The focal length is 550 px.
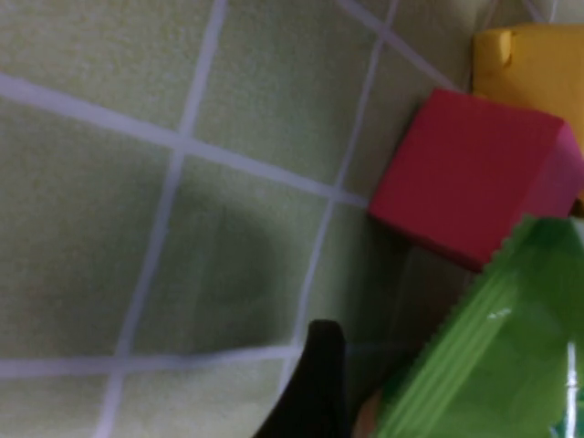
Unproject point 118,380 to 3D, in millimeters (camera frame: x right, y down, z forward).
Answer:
(-32, 28, 103)

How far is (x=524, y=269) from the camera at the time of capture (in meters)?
0.098

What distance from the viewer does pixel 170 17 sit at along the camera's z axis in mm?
95

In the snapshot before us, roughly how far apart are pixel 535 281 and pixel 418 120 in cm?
6.7

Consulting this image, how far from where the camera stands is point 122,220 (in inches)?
3.80

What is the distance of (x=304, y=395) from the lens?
83 mm

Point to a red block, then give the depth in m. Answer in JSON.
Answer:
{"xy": [465, 174], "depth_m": 0.137}

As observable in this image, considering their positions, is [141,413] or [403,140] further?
[403,140]

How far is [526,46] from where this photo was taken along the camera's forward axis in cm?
16.3

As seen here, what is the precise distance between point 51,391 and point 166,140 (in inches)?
1.86

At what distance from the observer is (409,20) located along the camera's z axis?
0.486 feet

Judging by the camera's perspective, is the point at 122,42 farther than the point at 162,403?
No

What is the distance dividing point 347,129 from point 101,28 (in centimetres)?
6.8

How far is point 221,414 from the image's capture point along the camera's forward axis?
0.125 m

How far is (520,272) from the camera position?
0.099 metres

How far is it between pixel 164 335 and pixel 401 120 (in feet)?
0.291

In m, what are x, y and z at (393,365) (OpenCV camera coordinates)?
(0.034, 0.046, 0.181)

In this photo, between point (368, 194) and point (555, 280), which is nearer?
point (555, 280)
